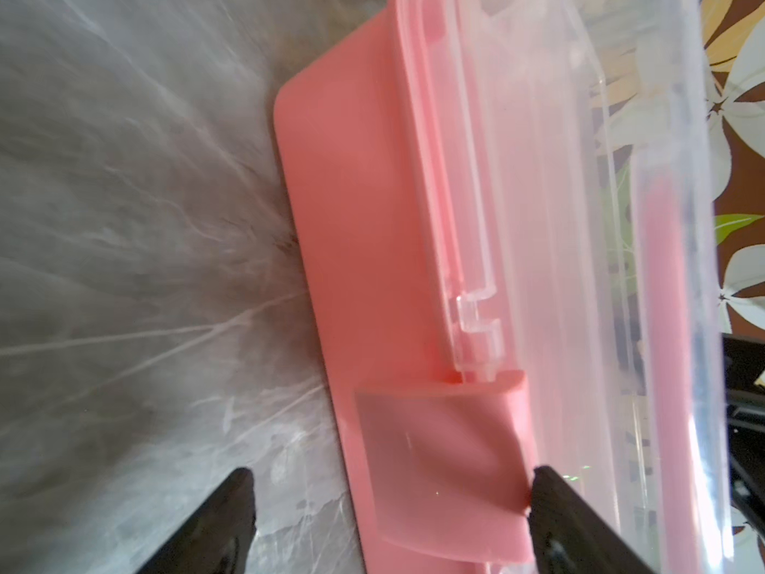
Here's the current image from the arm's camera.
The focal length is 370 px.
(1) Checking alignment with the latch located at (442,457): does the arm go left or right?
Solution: Right.
